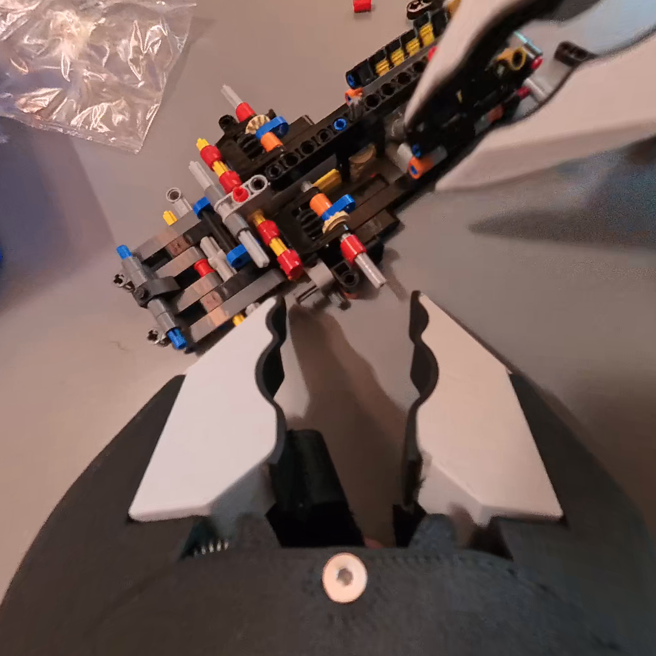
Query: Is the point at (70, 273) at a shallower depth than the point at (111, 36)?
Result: yes
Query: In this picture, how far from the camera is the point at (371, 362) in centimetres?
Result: 14.9 cm
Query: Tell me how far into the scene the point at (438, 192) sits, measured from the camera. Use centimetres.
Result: 16.4 cm
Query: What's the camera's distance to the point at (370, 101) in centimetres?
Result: 14.4 cm
